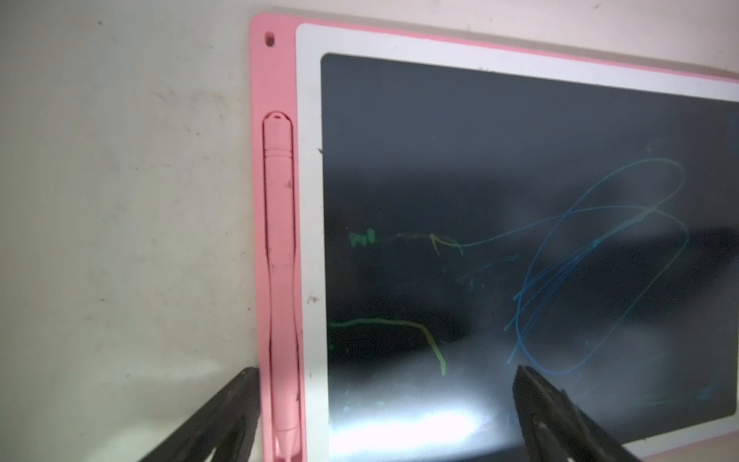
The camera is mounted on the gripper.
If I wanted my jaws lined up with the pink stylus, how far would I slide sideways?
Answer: 0.036 m to the left.
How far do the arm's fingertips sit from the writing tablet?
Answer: 0.089 m.
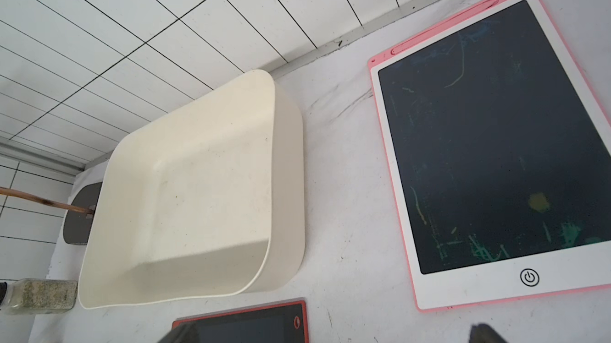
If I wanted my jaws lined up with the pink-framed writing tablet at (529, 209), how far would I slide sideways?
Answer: 0.166 m to the right.
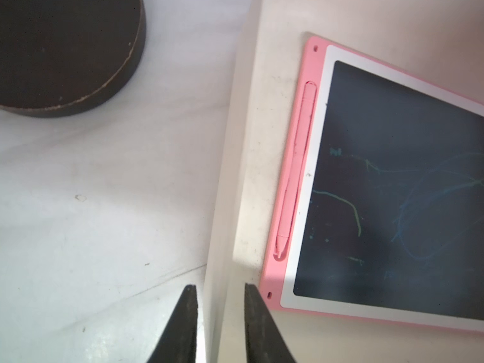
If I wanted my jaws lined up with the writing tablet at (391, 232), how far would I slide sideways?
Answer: 0.129 m to the right.
